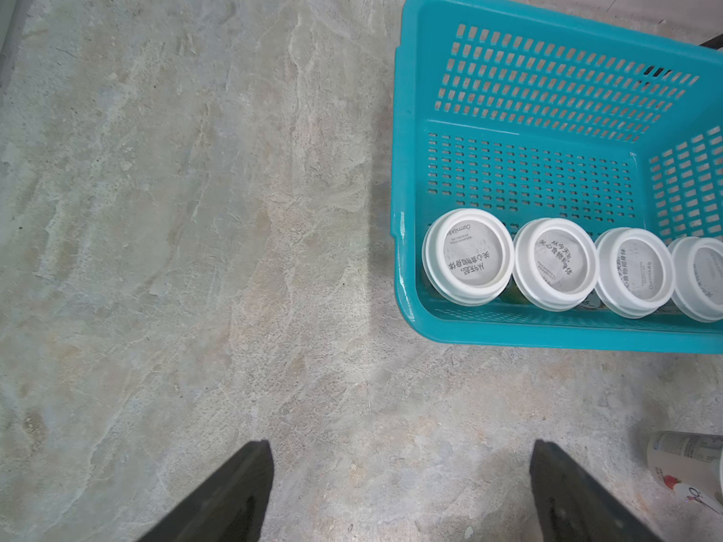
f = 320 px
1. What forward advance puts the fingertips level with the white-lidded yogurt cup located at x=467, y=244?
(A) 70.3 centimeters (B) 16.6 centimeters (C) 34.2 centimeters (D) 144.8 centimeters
B
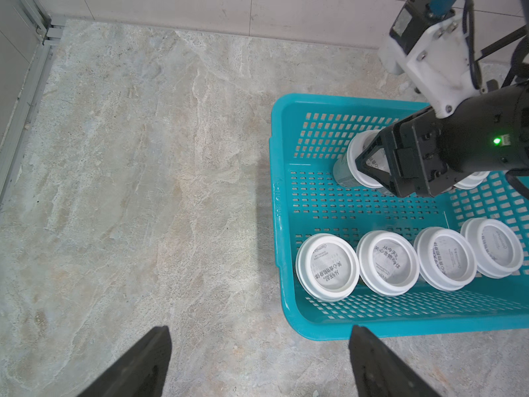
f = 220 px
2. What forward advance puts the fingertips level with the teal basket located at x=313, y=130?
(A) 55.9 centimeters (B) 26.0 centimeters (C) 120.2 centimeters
B
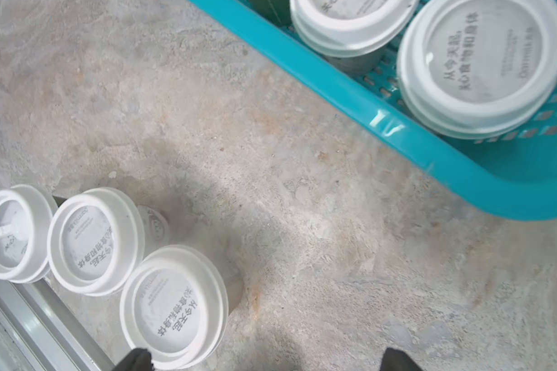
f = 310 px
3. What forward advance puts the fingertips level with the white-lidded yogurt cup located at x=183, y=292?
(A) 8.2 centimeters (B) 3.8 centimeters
A
